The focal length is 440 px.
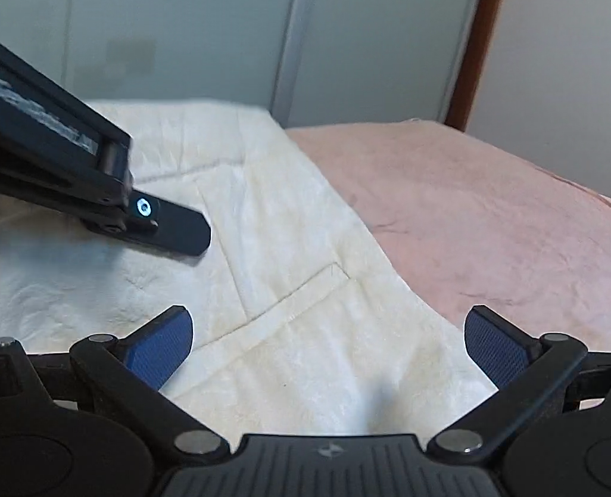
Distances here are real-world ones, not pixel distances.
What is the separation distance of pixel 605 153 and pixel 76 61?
1.41 meters

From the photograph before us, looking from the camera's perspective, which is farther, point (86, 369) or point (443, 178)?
point (443, 178)

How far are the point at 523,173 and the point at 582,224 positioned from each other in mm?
138

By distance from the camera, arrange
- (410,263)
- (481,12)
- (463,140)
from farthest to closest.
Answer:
1. (481,12)
2. (463,140)
3. (410,263)

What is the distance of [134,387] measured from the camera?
7.3 centimetres

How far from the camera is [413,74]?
1.22 m

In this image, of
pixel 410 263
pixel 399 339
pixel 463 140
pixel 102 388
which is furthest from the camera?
pixel 463 140

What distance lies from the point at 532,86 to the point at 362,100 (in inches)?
24.42

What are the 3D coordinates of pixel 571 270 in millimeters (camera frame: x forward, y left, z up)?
(373, -255, -27)

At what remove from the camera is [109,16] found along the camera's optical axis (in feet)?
1.88

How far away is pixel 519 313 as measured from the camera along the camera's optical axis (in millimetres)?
303

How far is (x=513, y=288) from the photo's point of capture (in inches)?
12.99

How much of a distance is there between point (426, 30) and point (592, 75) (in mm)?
554

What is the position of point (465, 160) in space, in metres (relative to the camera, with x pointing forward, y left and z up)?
(0.573, -0.219, 0.118)

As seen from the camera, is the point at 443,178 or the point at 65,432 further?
the point at 443,178

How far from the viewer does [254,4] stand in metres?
0.74

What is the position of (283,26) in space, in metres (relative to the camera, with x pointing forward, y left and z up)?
(0.810, 0.050, 0.441)

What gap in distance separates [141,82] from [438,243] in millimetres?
572

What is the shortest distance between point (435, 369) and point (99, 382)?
5.44 inches

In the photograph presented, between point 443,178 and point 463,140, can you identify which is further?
point 463,140

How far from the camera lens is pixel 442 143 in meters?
0.62

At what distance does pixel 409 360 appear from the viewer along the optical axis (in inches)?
7.01

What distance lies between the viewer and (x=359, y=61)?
1032 mm
